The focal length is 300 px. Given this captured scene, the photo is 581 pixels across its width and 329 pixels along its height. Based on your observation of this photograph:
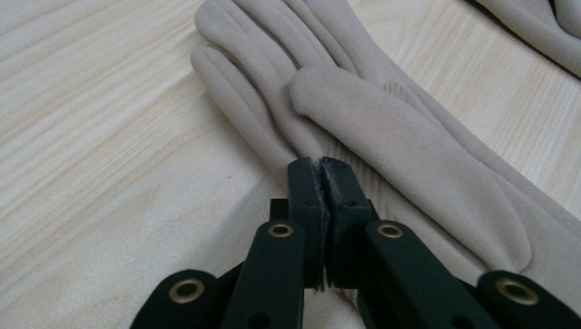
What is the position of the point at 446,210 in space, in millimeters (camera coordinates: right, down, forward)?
(49, 15, 94)

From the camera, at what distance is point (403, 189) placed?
0.096m

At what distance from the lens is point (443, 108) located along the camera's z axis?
14.1 cm

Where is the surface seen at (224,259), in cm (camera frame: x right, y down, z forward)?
(-2.4, 3.4, 10.7)

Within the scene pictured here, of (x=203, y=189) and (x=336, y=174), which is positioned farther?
(x=203, y=189)

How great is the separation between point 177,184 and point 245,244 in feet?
0.119

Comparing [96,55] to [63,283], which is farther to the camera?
[96,55]

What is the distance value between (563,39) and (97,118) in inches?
9.41

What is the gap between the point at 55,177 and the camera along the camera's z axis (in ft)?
0.373

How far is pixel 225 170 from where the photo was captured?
0.396ft

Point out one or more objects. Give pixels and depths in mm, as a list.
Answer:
- glove (411,150): 99 mm

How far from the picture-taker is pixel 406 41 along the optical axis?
159 mm

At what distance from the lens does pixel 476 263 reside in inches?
3.64

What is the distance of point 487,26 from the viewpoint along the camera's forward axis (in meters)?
0.169

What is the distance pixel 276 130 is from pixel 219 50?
0.168 ft

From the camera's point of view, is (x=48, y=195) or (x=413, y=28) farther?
(x=413, y=28)

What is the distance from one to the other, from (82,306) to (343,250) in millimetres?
88

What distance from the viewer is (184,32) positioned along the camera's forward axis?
0.148 meters
